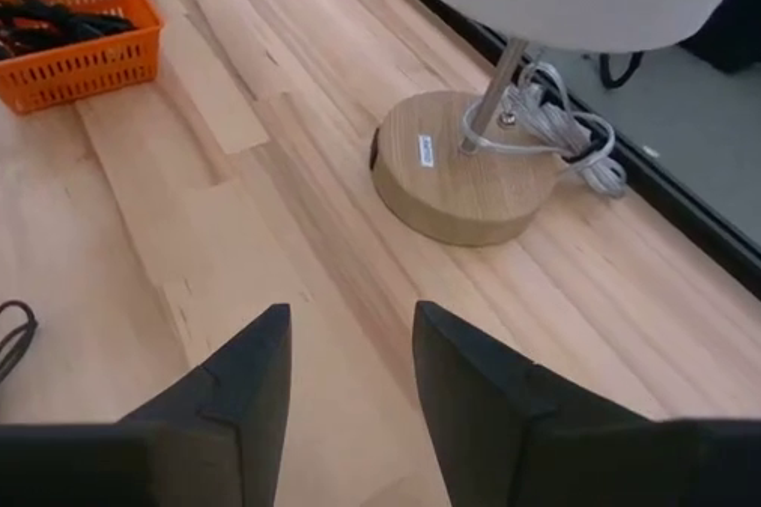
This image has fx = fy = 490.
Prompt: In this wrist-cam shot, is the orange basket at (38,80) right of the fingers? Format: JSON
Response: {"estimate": false}

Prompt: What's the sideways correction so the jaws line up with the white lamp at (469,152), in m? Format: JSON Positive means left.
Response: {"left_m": -0.111}

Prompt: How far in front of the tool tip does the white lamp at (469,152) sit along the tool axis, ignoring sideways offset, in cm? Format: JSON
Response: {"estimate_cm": 27.7}

